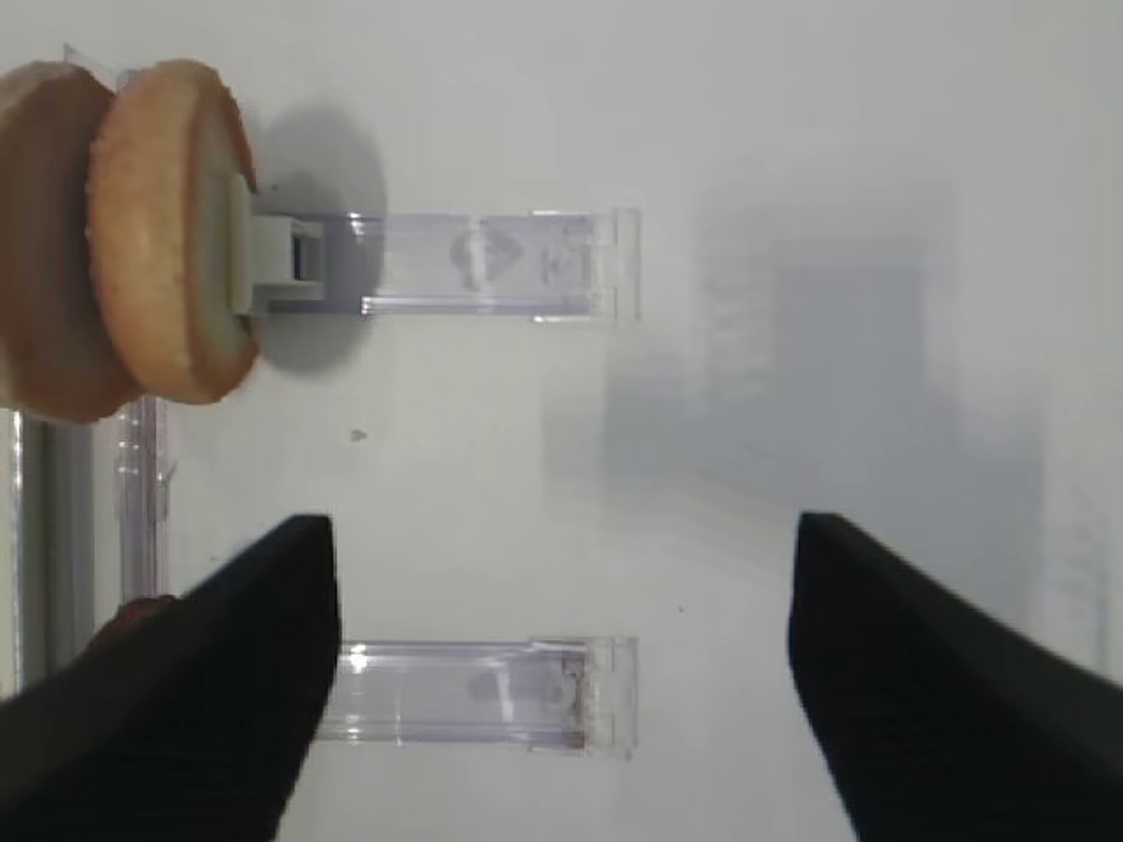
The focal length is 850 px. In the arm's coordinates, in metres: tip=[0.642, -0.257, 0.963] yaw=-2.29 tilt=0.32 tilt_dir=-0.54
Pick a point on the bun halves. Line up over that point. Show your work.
Bun halves: pixel (172, 234)
Where the gripper would land: (590, 435)
Error right in the picture ≈ -0.096 m
Error up in the picture ≈ 0.057 m
Picture right, in the arm's axes = (cos(yaw), sin(yaw)) = (cos(-2.29), sin(-2.29)) = (-0.659, -0.752)
Picture up, in the arm's axes = (-sin(yaw), cos(yaw)) = (0.752, -0.659)
Move = error right * picture right + error up * picture up = -0.096 * (-0.659, -0.752) + 0.057 * (0.752, -0.659) = (0.106, 0.035) m
Target = tip + move = (0.642, -0.257) + (0.106, 0.035) = (0.748, -0.222) m
Length of the move = sqrt(0.106^2 + 0.035^2) = 0.112 m
Lined up before the move (within 0.02 m)? 0.112 >= 0.02, so no
